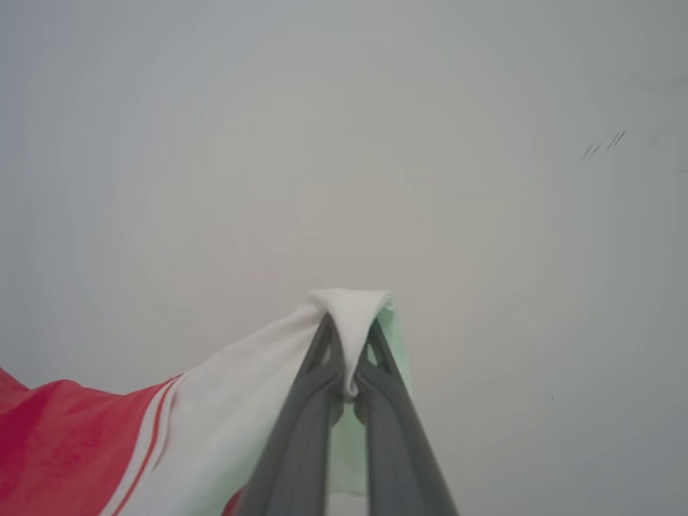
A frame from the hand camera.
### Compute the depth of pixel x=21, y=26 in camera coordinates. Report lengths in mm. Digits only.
531

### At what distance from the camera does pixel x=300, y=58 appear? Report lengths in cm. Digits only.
42.5

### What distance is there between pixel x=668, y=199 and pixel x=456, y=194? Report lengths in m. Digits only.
0.211

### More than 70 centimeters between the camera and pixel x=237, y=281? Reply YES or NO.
NO

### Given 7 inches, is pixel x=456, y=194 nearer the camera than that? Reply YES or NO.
NO

